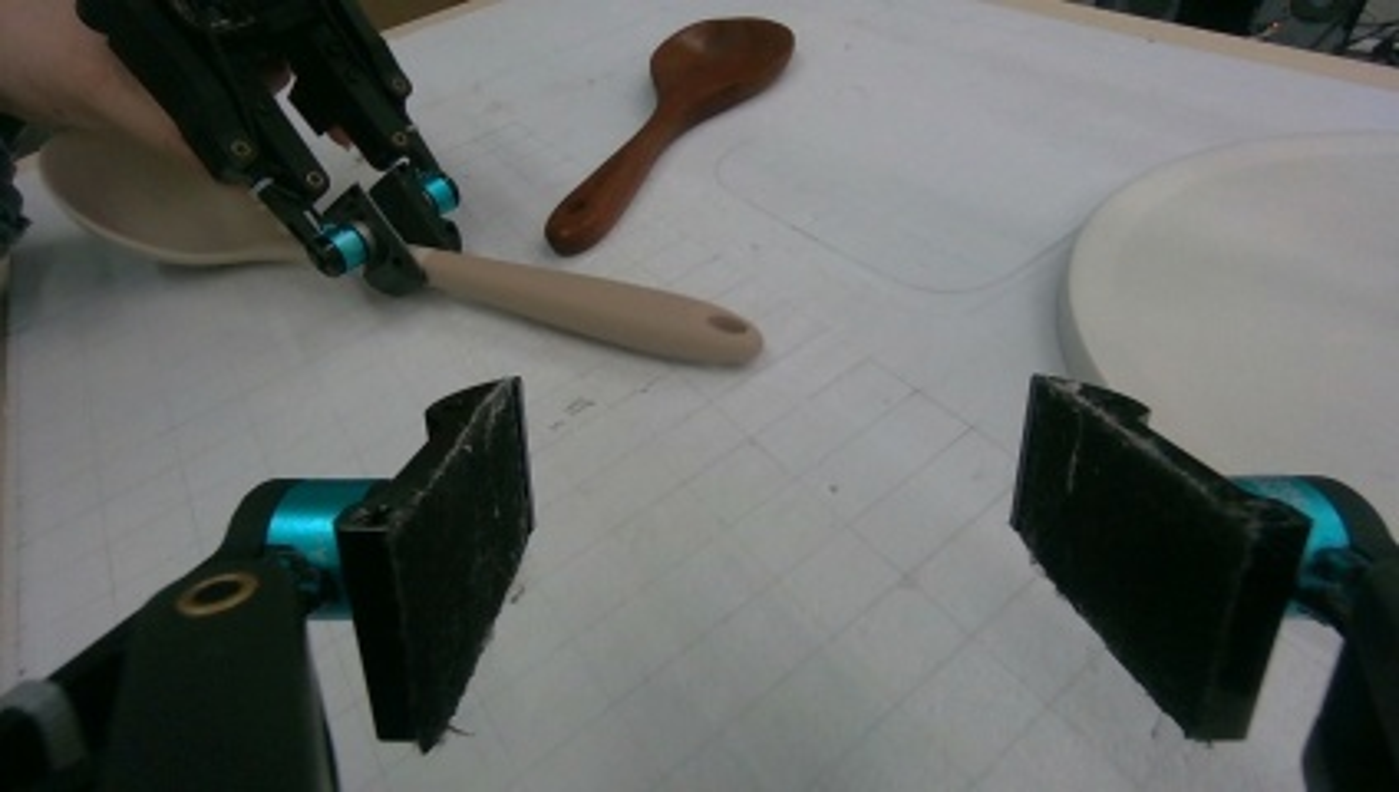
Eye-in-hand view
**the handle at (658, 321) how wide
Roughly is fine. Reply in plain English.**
The width across the handle at (658, 321) works out to 20 millimeters.

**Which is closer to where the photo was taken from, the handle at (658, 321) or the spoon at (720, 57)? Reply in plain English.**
Of the spoon at (720, 57) and the handle at (658, 321), the one nearer the lens is the handle.

